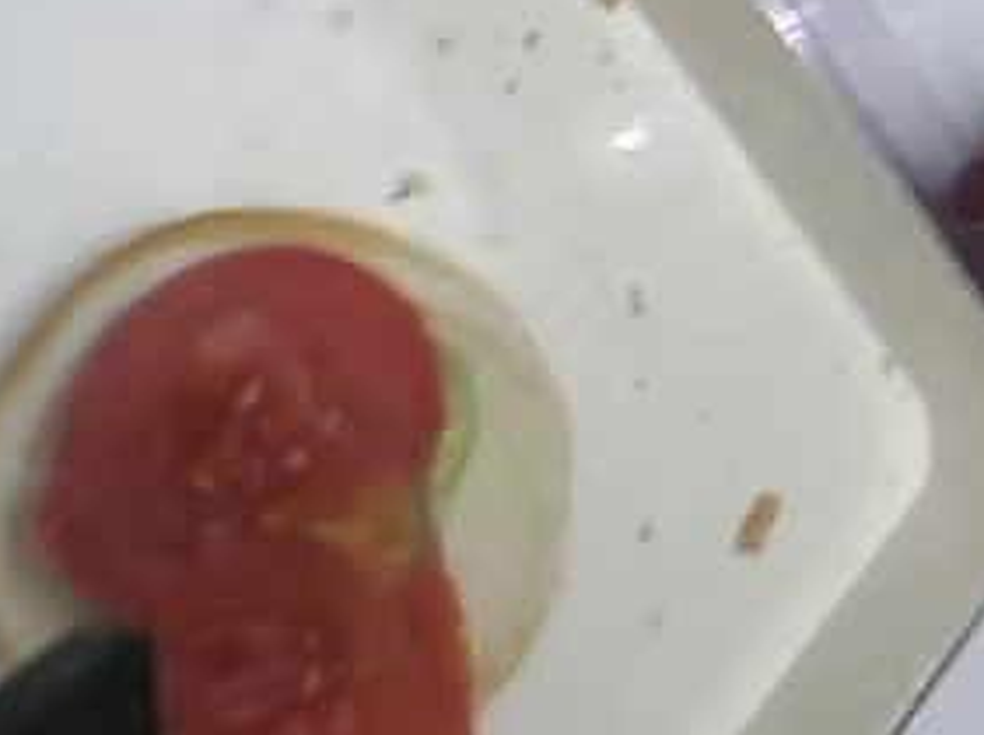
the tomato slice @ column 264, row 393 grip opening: 3.8 cm
